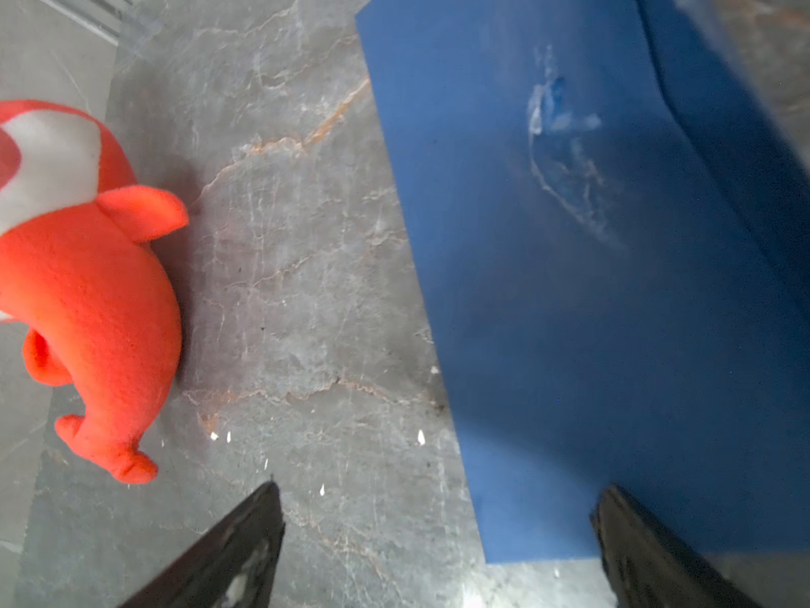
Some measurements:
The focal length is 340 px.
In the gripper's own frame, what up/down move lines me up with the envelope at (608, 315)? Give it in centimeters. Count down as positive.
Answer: -3.9
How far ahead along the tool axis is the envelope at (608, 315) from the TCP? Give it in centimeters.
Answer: 2.6
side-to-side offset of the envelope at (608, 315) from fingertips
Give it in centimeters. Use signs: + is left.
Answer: -5.1
